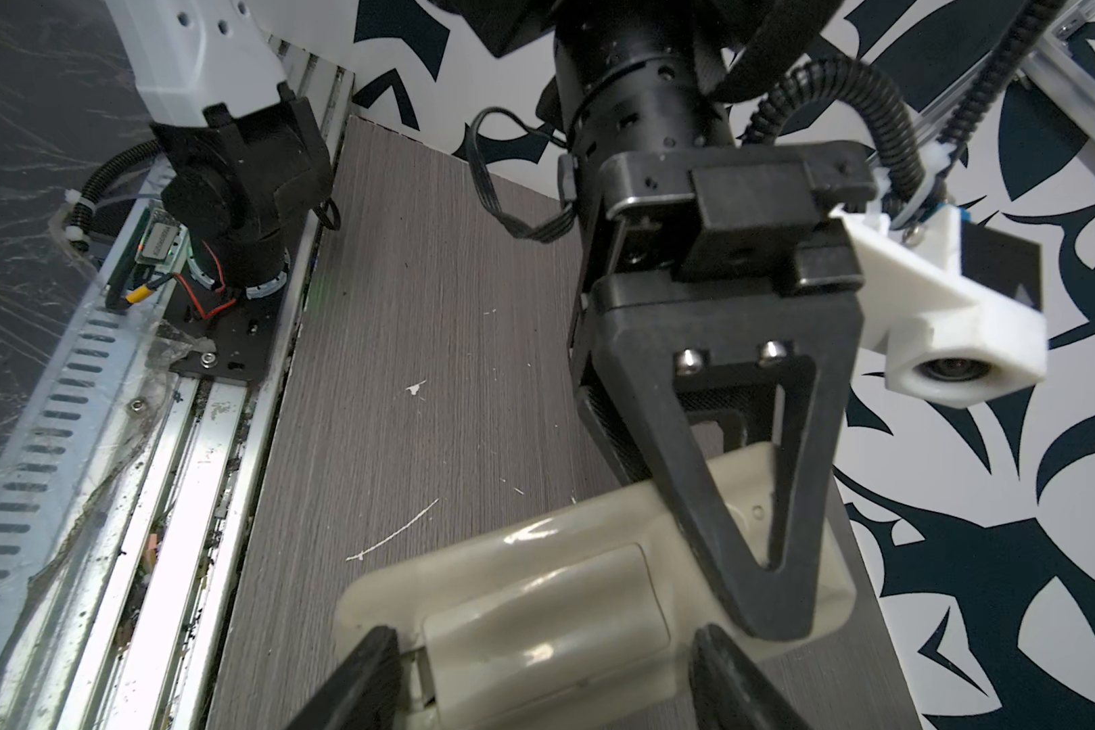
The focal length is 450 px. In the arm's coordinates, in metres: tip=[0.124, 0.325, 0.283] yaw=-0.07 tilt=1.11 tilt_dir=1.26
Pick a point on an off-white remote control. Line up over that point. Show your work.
Off-white remote control: pixel (545, 611)
Going straight down, the gripper lands at: (516, 654)
Error right in the image ≈ 0.005 m
Error up in the image ≈ 0.008 m
Image right, in the arm's axes = (cos(yaw), sin(yaw)) = (cos(-0.07), sin(-0.07)) = (0.998, -0.070)
Image up, in the arm's axes = (-sin(yaw), cos(yaw)) = (0.070, 0.998)
Move = error right · image right + error up · image up = 0.005 · (0.998, -0.070) + 0.008 · (0.070, 0.998) = (0.006, 0.008) m
Goal = tip + move = (0.124, 0.325) + (0.006, 0.008) = (0.130, 0.333) m
Distance to move = √(0.006² + 0.008²) = 0.010 m
Lined up already (within 0.02 m)? 0.010 < 0.02, so yes
